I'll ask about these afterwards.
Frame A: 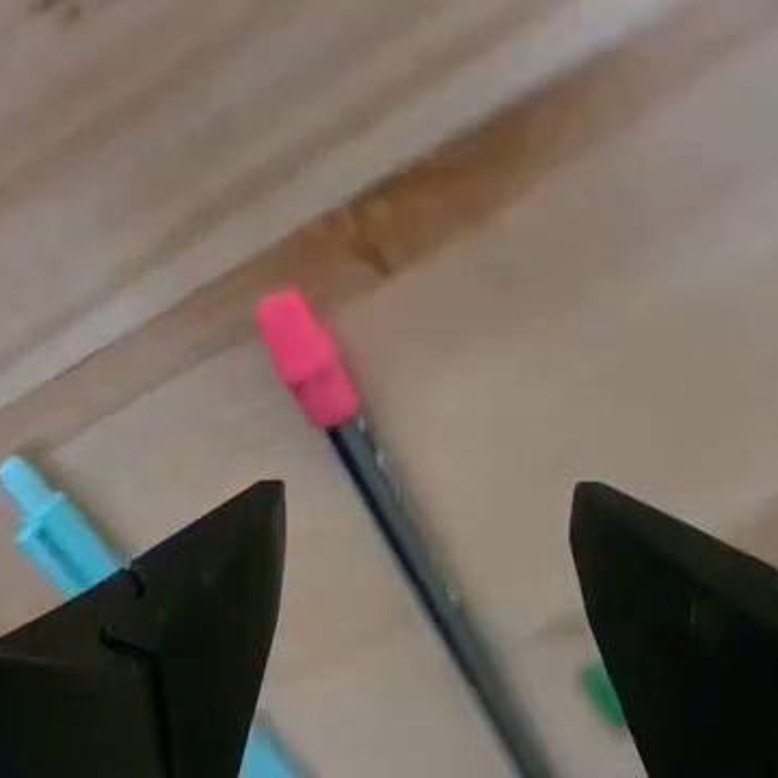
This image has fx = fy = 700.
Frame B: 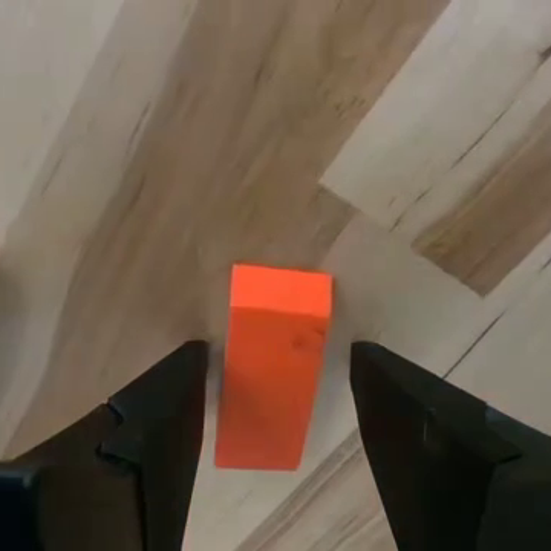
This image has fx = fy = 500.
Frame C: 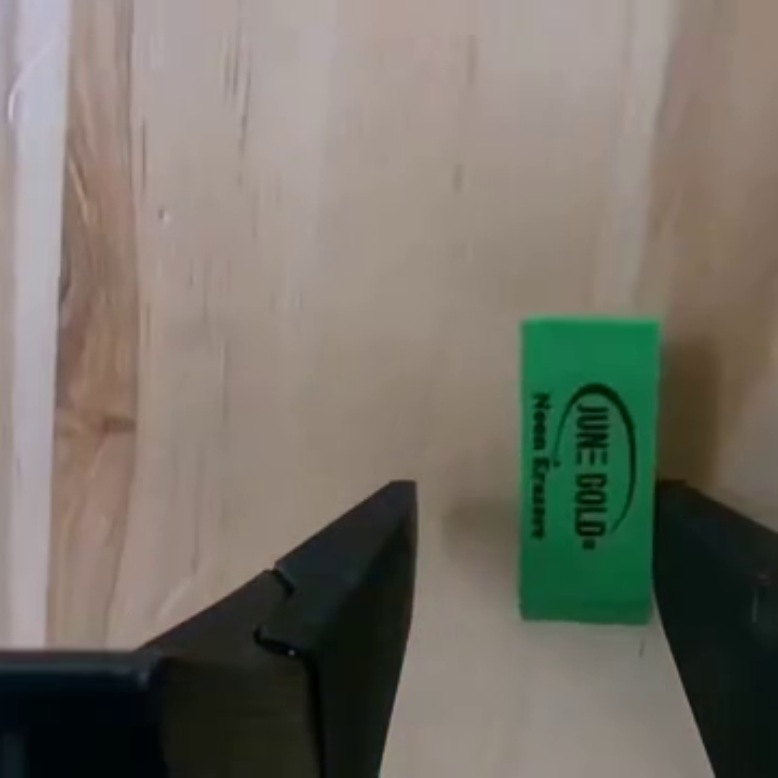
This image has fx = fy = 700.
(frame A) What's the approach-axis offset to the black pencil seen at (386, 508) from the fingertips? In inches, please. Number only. 1.3
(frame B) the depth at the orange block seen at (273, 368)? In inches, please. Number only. 3.9
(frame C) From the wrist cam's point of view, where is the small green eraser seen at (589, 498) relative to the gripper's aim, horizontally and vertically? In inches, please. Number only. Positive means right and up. [0.2, 0.4]
